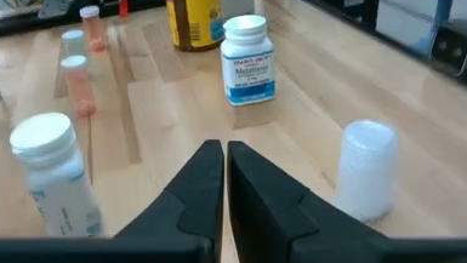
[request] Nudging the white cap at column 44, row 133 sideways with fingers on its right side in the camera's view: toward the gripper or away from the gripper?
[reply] away from the gripper
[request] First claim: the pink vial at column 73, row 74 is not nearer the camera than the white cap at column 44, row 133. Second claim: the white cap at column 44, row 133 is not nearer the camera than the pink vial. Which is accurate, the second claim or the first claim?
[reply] the first claim
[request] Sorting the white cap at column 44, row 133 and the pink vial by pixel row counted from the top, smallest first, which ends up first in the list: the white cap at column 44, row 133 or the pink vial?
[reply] the pink vial
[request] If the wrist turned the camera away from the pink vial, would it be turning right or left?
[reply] right
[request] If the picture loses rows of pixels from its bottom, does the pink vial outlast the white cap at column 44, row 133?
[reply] yes
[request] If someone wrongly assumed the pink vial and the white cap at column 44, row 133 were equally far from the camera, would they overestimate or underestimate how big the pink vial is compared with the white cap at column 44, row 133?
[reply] underestimate
